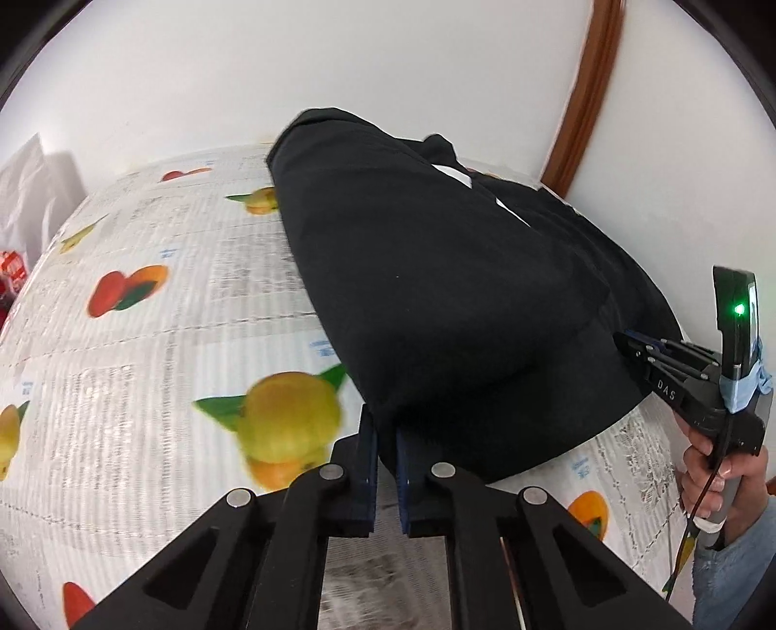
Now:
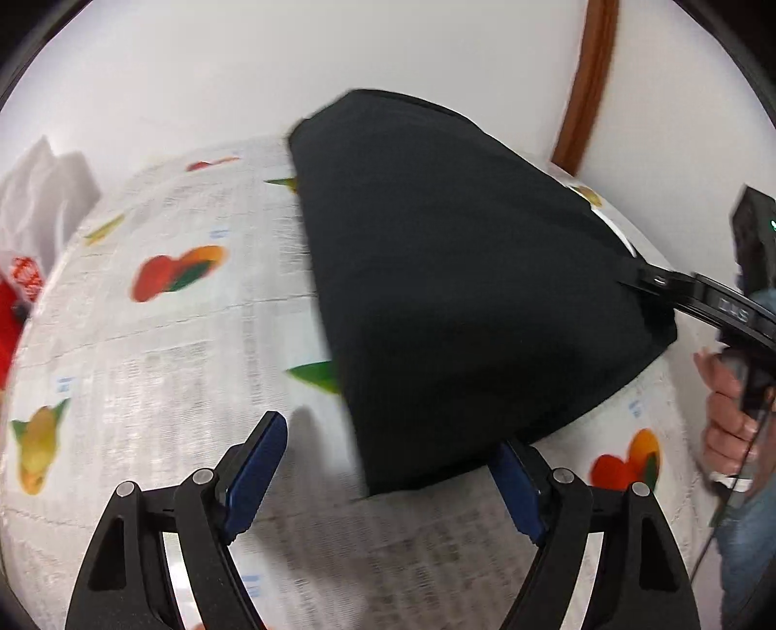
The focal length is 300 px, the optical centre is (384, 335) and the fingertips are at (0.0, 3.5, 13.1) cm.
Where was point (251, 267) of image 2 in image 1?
[186, 291]
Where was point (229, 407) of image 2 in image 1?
[145, 430]
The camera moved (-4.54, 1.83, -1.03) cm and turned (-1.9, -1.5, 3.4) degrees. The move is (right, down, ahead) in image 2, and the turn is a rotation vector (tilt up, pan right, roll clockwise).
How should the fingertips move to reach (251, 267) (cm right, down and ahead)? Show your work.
Match in image 1: (186, 291)
Lens distortion: too large to triangulate
Depth by eye: about 19.1 cm
Right of the camera: about -9.3 cm
Down from the camera: about -4.7 cm
From the fingertips = (right, down, depth) - fingertips = (-9.3, -4.7, 19.1) - (0.0, 3.5, 13.1) = (-9.3, -8.2, 6.0) cm
Between the fingers? no
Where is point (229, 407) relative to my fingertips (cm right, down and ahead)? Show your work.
Match in image 1: (145, 430)
Lens distortion: too large to triangulate
Depth by eye: about 13.0 cm
Right of the camera: about -7.6 cm
Down from the camera: about 3.6 cm
From the fingertips = (right, down, depth) - fingertips = (-7.6, 3.6, 13.0) - (0.0, 3.5, 13.1) = (-7.6, 0.1, -0.1) cm
Between the fingers? no
